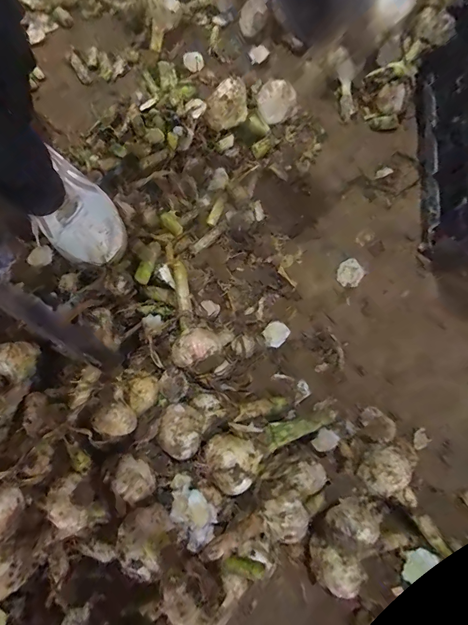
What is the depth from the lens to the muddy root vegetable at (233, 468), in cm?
36.6
